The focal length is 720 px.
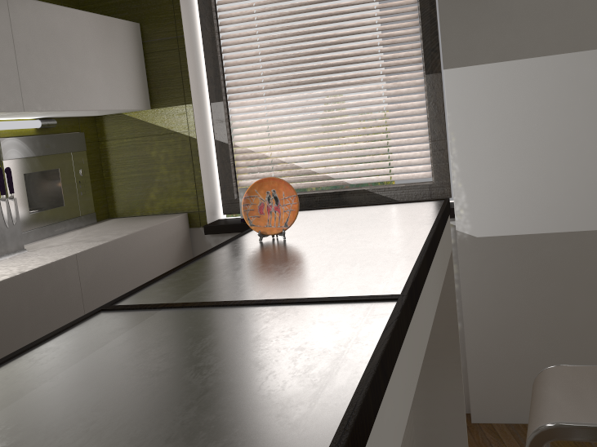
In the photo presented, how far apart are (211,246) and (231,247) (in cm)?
157

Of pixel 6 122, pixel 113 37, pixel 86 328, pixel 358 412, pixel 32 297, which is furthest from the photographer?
pixel 113 37

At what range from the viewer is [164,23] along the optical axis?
3606mm

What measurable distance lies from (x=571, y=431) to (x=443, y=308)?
118 cm

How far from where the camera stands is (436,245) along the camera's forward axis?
2.06 metres

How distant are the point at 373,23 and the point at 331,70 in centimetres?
31

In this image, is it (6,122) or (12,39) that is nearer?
(12,39)

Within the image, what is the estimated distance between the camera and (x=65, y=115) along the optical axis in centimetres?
331

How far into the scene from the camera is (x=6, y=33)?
2603 millimetres

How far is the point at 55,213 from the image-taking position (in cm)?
336

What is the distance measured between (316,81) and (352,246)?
1.85 m

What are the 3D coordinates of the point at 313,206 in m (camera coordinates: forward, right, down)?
(3.73, 0.08, -0.09)

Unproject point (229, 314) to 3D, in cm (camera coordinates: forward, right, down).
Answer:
(139, -13, 17)

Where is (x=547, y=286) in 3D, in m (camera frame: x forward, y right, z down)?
(3.24, 1.10, 0.28)

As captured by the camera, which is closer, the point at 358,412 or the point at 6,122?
the point at 358,412

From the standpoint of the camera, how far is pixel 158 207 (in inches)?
149

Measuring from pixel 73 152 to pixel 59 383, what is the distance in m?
2.64

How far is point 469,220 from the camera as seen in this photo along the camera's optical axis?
3.28 m

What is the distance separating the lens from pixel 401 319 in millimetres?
1263

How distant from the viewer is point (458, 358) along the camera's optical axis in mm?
2840

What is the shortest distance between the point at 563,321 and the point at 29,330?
224 centimetres

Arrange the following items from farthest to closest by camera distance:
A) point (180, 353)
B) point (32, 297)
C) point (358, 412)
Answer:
point (32, 297)
point (180, 353)
point (358, 412)

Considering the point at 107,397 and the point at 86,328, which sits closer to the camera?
the point at 107,397
